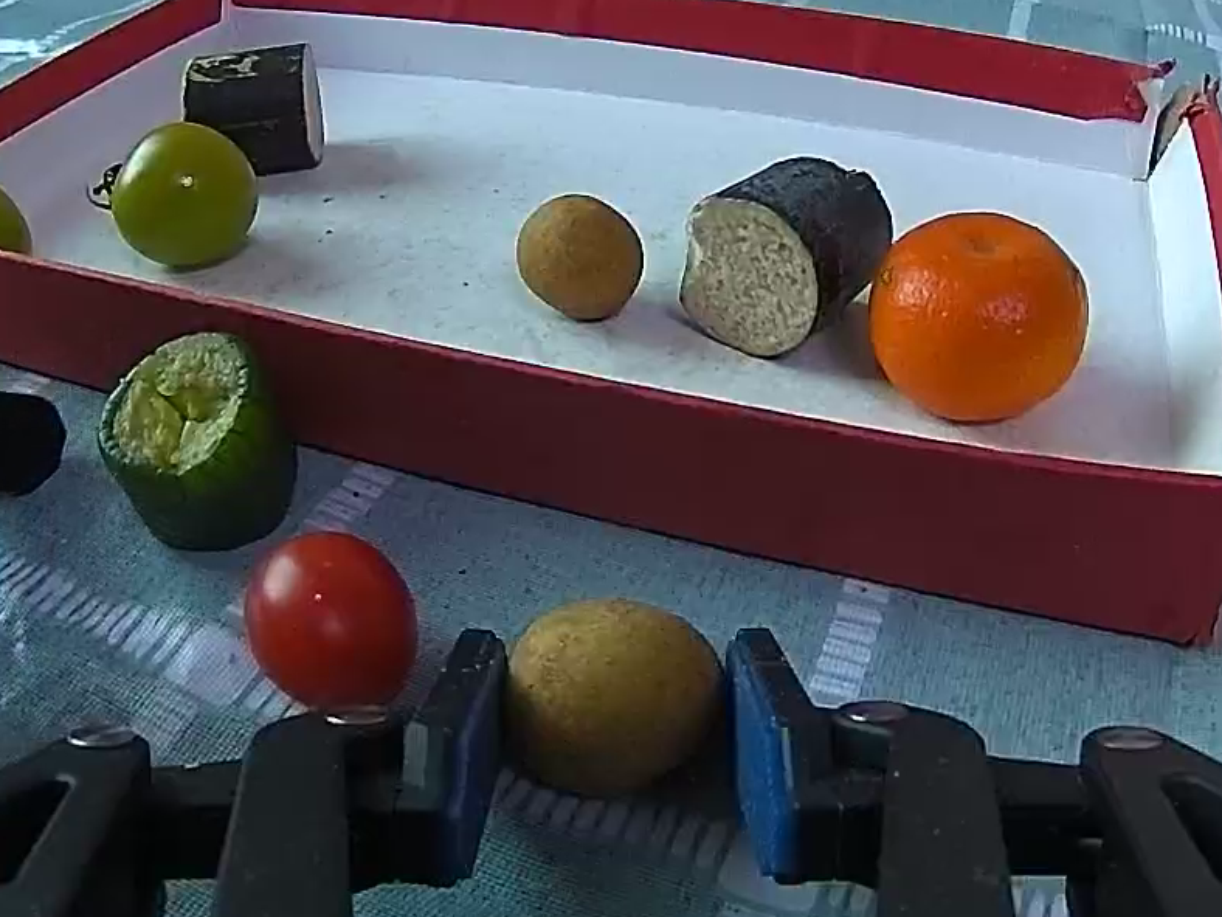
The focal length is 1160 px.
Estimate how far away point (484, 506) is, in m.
0.202
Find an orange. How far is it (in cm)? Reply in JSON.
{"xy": [977, 317], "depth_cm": 20.8}
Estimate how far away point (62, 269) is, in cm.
20.7
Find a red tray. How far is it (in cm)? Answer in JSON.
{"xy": [783, 484], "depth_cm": 17.8}
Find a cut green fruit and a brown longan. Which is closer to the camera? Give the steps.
Cut green fruit: at (202, 441), depth ~ 18.0 cm
Brown longan: at (613, 694), depth ~ 13.2 cm
Comparison: 13.2 < 18.0
Answer: brown longan
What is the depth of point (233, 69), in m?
0.291
